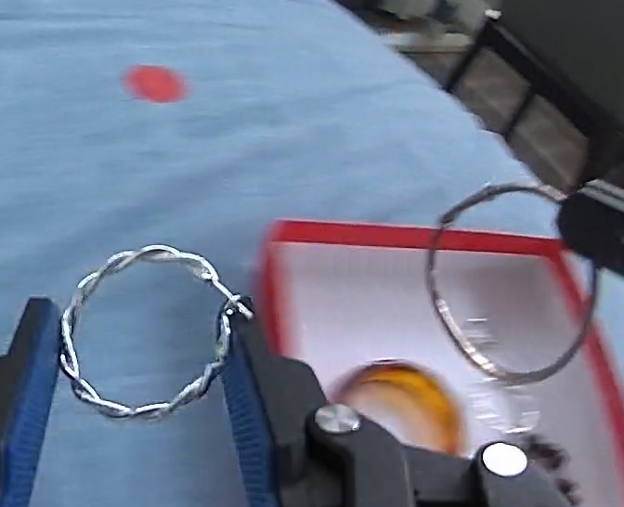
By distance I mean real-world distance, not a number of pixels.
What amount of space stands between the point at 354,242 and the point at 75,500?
0.194 metres

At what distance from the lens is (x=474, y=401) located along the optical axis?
306 millimetres

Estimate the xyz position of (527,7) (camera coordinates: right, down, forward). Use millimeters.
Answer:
(442, -434, 971)

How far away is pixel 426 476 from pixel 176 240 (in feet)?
0.807

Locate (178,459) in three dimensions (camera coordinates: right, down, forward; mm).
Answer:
(-52, 89, 229)

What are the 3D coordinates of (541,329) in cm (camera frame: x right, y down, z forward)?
(15.4, 5.3, 35.5)

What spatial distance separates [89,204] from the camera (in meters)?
0.299

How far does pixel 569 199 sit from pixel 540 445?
19.8 centimetres

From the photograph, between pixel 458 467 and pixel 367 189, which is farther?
pixel 367 189

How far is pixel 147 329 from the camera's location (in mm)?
265

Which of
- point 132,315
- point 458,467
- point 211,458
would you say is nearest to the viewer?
point 458,467

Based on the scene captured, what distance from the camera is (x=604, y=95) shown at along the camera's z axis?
0.897 metres

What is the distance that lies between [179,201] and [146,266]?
0.174 ft

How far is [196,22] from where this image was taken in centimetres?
48.3

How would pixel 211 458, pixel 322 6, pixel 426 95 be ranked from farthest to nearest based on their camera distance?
pixel 322 6 > pixel 426 95 > pixel 211 458

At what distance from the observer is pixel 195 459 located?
23.3 cm

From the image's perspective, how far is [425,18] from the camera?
1.862 metres

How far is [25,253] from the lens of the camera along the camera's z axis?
26.2 centimetres

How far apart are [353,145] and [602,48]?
0.718 metres

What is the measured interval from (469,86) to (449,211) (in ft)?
4.955

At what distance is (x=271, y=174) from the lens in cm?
36.6

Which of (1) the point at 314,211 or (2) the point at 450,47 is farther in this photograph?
(2) the point at 450,47
